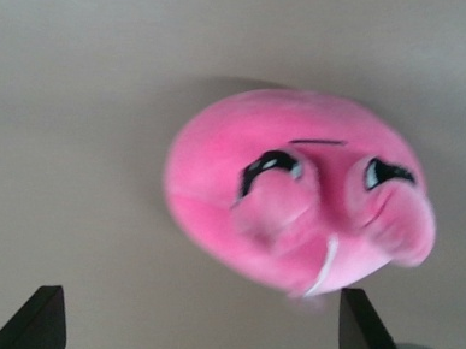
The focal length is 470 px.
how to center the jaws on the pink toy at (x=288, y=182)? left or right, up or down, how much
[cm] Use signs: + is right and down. 4.0, -3.3
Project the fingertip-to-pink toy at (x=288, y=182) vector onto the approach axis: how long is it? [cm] 8.0
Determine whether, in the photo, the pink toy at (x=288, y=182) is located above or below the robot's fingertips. above
